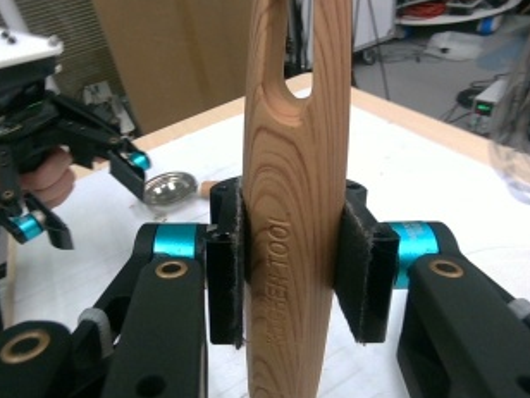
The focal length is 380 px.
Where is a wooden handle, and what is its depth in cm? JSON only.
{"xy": [295, 140], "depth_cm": 8.0}
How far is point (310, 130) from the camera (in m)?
0.079
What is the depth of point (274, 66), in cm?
8.3
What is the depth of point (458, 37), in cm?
235.3
